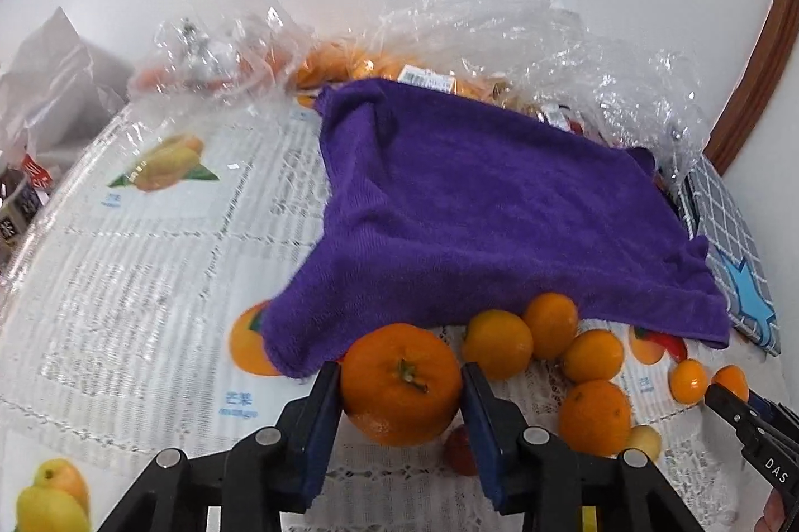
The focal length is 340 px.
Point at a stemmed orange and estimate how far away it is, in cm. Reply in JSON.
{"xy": [401, 388], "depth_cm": 9.8}
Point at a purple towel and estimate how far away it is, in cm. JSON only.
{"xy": [479, 210], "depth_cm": 23.5}
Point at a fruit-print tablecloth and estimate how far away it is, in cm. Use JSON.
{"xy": [144, 254], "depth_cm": 15.5}
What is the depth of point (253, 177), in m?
0.209
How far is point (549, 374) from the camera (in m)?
0.173
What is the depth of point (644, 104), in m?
0.310
